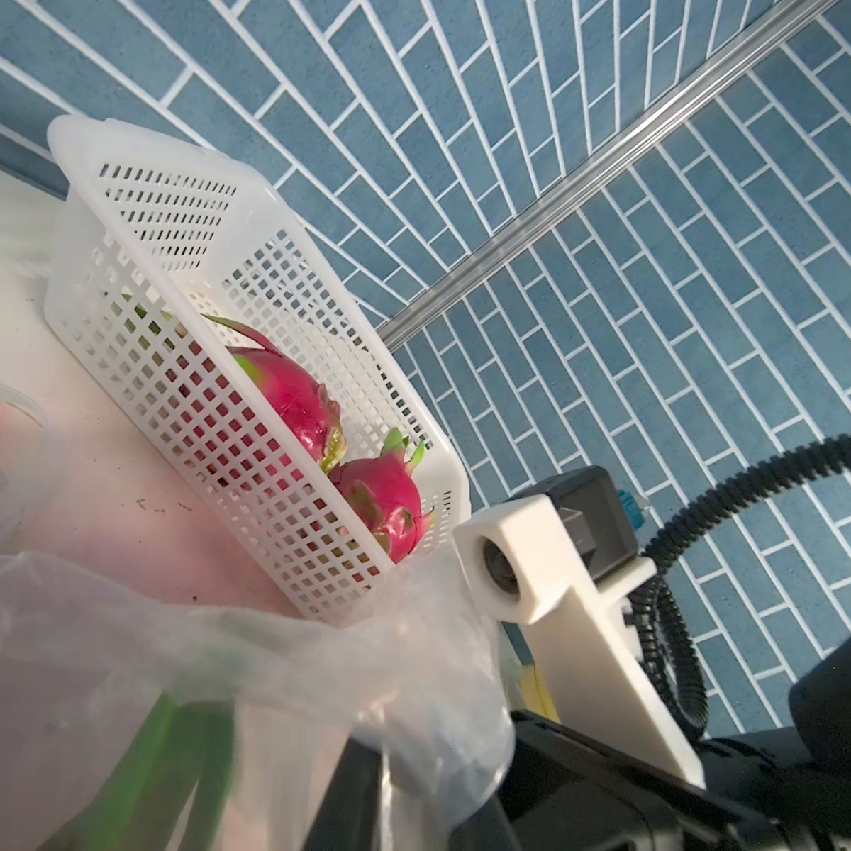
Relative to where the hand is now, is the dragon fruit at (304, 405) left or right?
Left.
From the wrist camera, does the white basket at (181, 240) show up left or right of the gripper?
Left.
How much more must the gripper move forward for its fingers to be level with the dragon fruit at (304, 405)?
22.4 cm.
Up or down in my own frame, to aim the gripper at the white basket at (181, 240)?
Up.
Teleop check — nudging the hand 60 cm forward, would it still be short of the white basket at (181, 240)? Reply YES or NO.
NO.
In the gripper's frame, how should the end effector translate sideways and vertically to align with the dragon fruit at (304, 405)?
Left 6.5 cm / down 2.4 cm.
